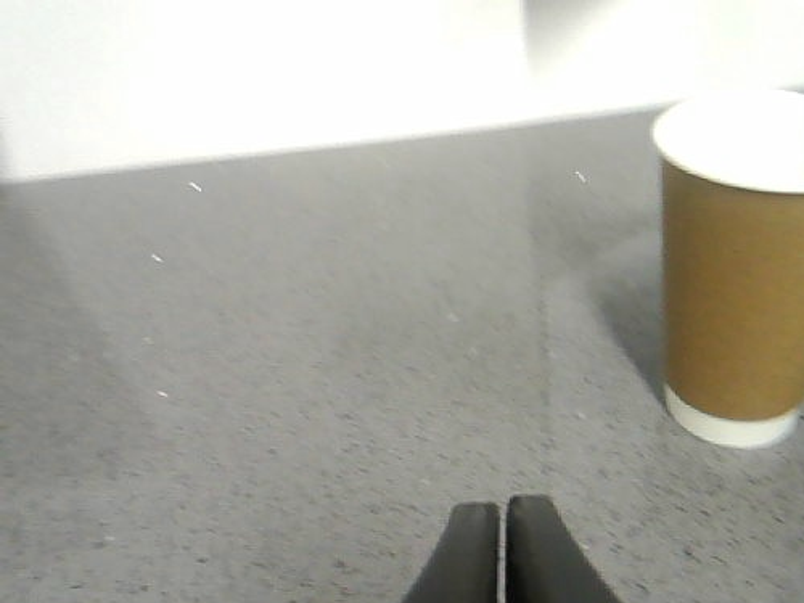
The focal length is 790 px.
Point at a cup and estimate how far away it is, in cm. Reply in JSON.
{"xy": [774, 288], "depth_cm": 29.0}
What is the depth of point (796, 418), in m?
0.362
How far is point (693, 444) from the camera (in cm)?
35.3
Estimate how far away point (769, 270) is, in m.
0.285
